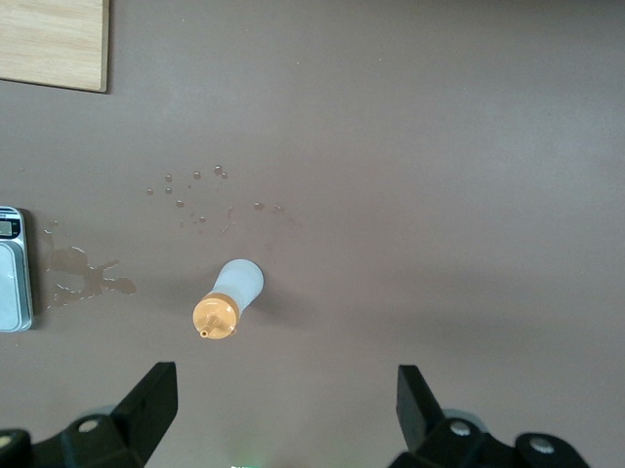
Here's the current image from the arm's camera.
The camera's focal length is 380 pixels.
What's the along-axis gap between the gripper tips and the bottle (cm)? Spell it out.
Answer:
thirty-six centimetres
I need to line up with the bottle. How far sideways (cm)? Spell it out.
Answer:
left nine centimetres
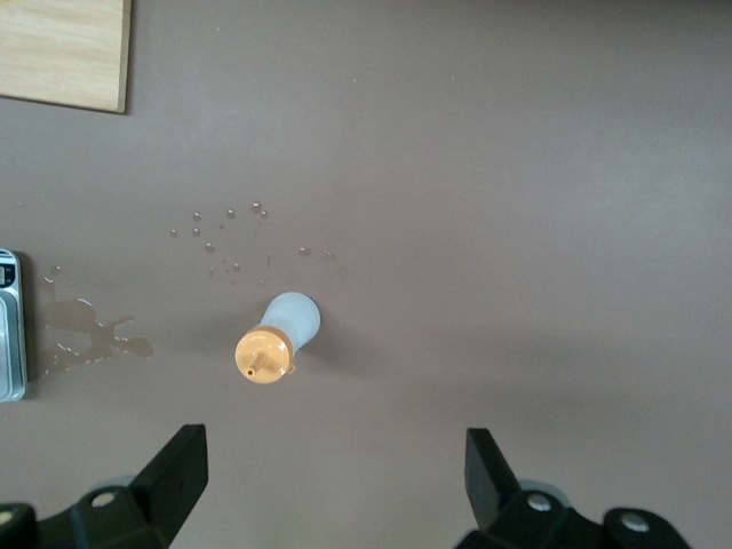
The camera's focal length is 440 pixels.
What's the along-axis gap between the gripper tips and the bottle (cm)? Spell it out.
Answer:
twenty-six centimetres
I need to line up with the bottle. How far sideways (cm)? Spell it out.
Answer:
left nine centimetres
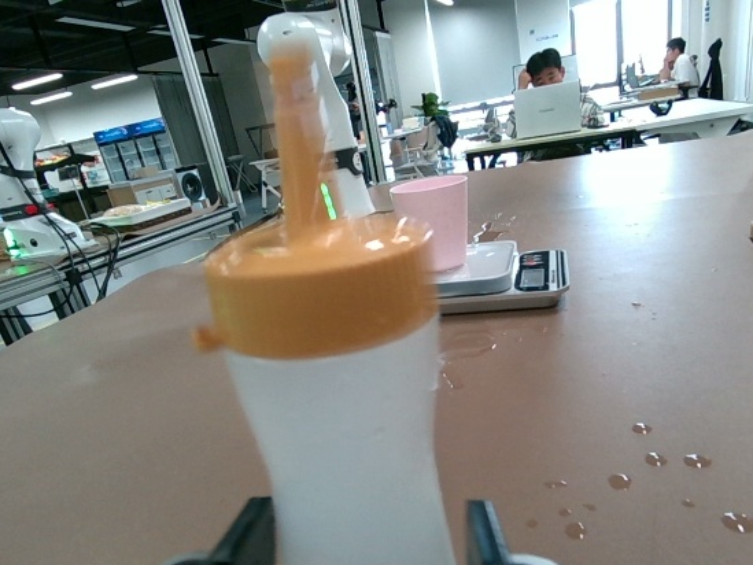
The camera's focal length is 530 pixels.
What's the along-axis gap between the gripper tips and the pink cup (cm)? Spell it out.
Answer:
thirty-five centimetres
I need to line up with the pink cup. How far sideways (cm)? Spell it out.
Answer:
right four centimetres
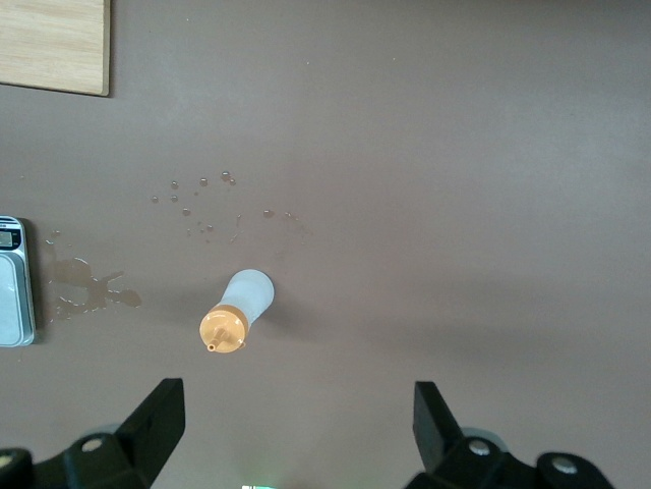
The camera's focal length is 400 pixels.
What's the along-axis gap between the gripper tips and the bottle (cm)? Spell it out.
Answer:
thirty-four centimetres
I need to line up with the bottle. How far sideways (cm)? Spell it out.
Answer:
left nine centimetres
